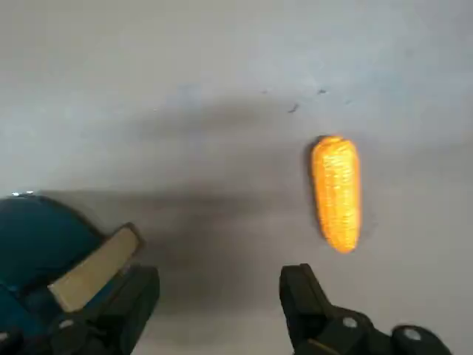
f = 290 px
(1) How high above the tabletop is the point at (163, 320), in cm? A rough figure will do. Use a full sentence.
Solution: Relative to the tabletop, the height of the point at (163, 320) is 0 cm.
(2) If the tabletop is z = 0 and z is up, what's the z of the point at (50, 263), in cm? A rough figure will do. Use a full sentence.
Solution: Measured up from the tabletop, the point at (50, 263) is at 9 cm.
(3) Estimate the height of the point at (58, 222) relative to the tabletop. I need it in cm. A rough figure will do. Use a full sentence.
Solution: The point at (58, 222) is 4 cm above the tabletop.
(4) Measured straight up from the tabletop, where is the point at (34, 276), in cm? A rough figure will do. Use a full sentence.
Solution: Relative to the tabletop, the height of the point at (34, 276) is 12 cm.
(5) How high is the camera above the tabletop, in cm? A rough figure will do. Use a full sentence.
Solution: The camera is 33 cm above the tabletop.
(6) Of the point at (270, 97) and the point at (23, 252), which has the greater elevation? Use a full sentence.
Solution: The one that's higher is the point at (23, 252).
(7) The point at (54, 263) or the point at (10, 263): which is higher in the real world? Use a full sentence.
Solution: The one that's higher is the point at (10, 263).
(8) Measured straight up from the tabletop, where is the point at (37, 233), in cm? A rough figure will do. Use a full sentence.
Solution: The point at (37, 233) is 7 cm above the tabletop.
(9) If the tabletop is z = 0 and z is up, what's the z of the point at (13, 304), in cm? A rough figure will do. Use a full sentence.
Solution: Measured up from the tabletop, the point at (13, 304) is at 14 cm.
